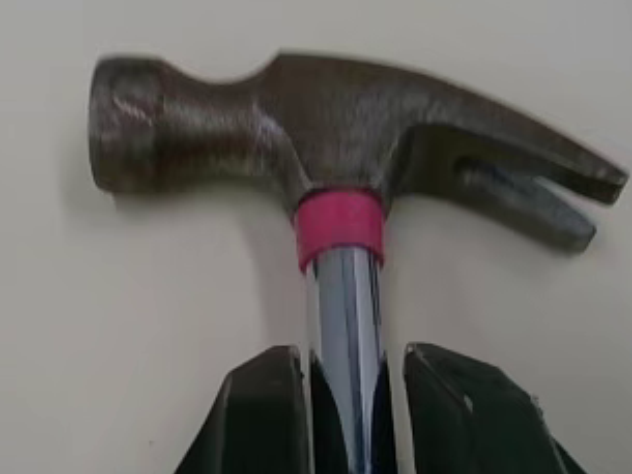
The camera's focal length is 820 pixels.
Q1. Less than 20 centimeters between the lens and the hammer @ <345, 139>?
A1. Yes.

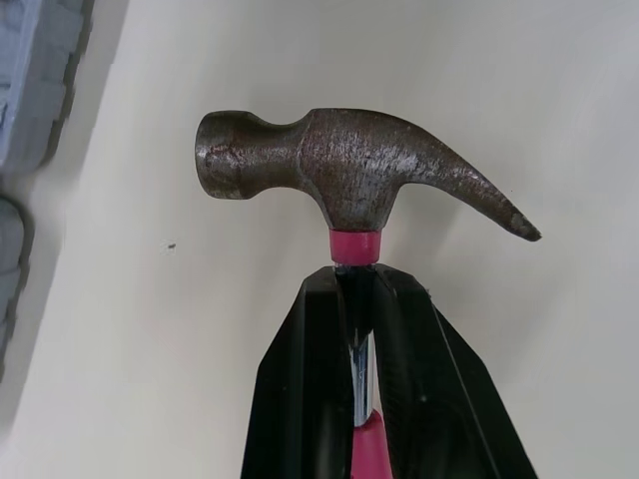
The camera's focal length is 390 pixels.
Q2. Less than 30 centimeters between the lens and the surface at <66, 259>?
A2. Yes.

